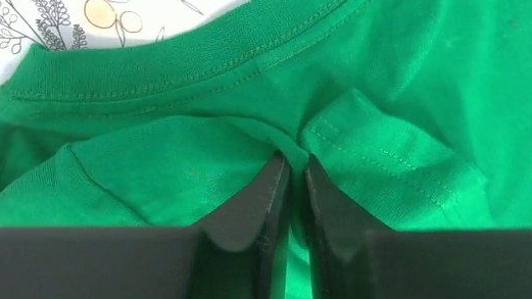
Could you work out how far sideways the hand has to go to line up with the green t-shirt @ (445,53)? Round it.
6 centimeters to the right
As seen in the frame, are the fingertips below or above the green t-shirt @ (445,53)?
below
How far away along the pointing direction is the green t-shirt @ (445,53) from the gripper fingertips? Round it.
5 centimeters
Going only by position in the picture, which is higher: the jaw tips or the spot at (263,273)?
the jaw tips
